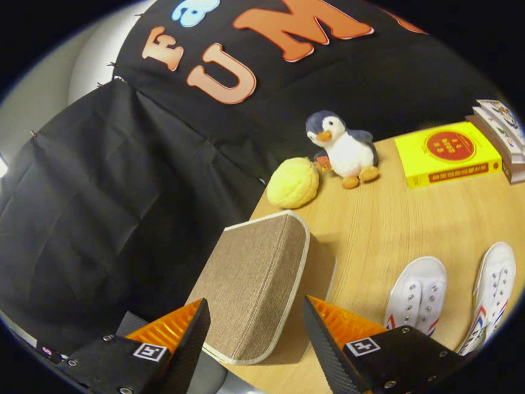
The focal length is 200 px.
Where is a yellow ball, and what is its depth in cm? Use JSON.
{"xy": [293, 183], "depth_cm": 50.6}
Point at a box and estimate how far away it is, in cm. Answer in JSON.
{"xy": [252, 281], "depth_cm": 24.9}
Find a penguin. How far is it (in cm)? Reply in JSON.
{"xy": [345, 148], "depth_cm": 40.8}
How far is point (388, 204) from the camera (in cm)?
34.7
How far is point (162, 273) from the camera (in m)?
0.889
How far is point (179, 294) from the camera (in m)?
0.918
